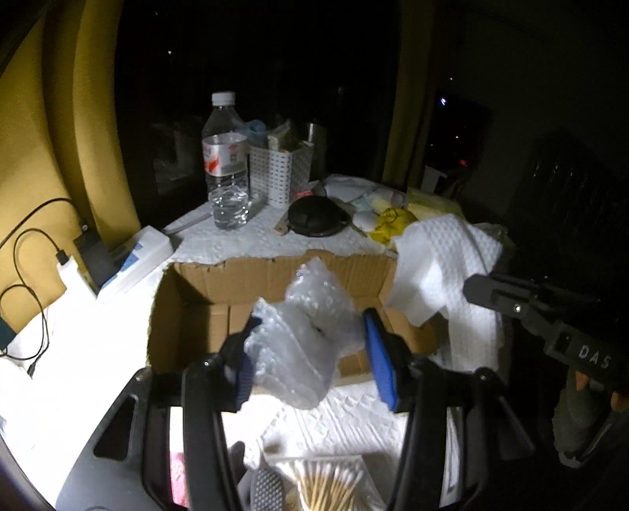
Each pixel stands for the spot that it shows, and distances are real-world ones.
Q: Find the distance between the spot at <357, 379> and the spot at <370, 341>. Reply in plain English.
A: My estimate is 11.1 centimeters.
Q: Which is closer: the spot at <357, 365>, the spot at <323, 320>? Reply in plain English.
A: The spot at <323, 320> is closer.
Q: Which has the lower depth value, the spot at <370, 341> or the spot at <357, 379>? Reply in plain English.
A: It looks like the spot at <370, 341> is nearer.
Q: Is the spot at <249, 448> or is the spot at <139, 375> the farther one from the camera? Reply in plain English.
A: The spot at <249, 448> is the farther one.
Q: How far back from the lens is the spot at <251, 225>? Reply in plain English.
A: Around 40.5 centimeters.
